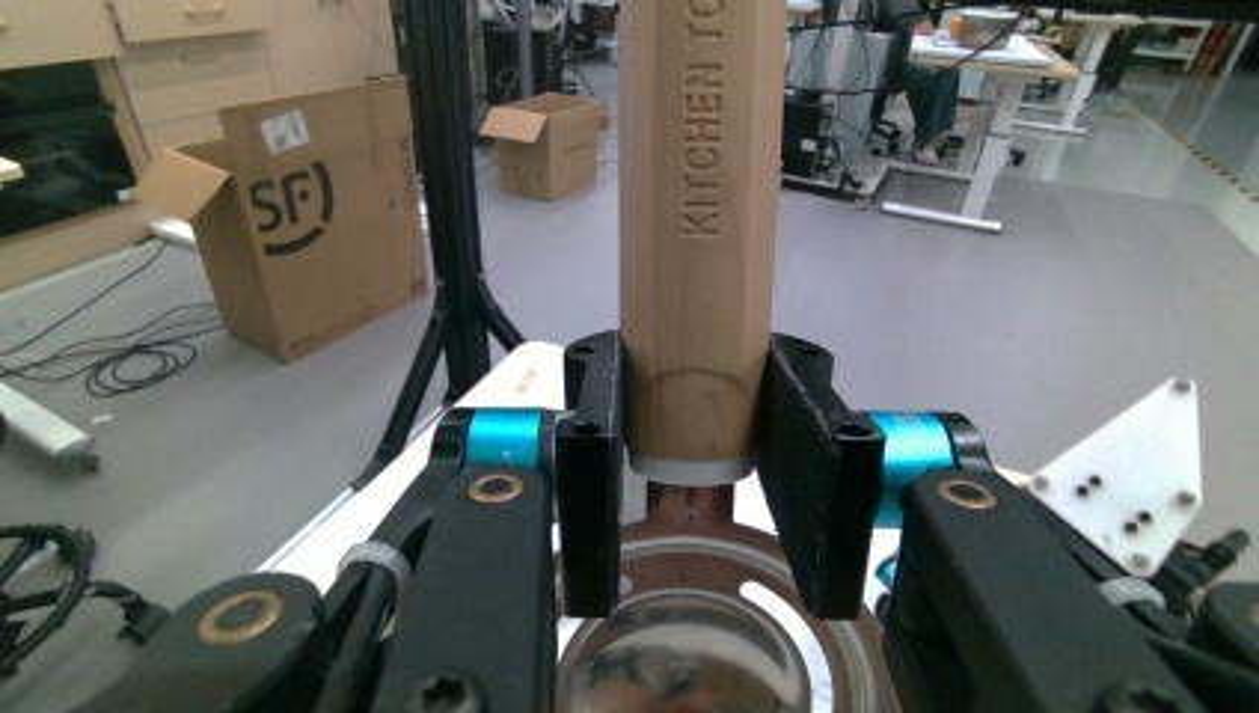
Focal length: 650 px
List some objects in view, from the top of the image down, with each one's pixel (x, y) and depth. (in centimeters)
- wooden cabinet: [316, 43]; 272.7 cm
- black metal stand: [435, 54]; 118.9 cm
- white desk: [1008, 72]; 246.2 cm
- wooden cabinet: [176, 90]; 230.6 cm
- small cardboard box: [544, 144]; 273.2 cm
- black computer tower: [803, 147]; 309.7 cm
- large cardboard box: [304, 218]; 162.7 cm

